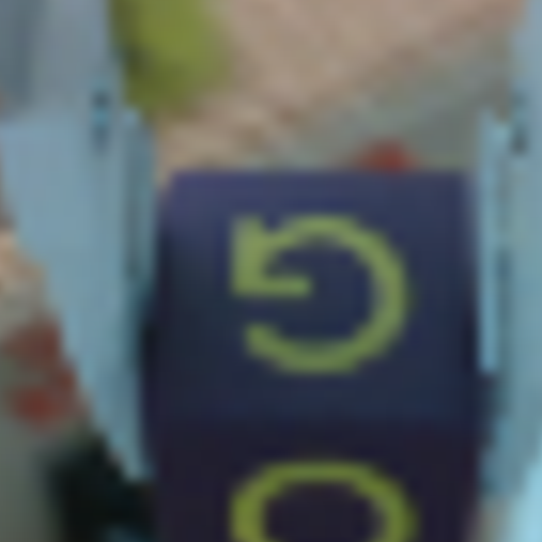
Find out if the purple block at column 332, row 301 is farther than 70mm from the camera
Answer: yes
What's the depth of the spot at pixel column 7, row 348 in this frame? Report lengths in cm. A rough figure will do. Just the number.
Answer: 25
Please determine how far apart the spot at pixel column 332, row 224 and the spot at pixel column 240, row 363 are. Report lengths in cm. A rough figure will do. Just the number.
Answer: 2
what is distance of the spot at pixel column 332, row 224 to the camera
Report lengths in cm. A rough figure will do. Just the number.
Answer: 18
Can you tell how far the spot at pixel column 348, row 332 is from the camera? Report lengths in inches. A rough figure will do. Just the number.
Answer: 7
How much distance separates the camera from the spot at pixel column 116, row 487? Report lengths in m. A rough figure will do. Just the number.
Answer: 0.29
